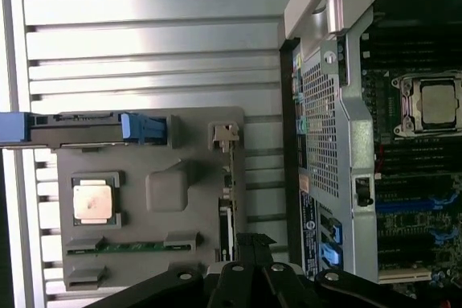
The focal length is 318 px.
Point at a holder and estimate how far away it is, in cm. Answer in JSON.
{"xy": [168, 188], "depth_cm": 23.2}
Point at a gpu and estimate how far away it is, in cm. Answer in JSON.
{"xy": [227, 195], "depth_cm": 30.9}
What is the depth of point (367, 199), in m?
0.21
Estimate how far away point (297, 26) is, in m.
0.28
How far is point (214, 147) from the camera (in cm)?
36.8
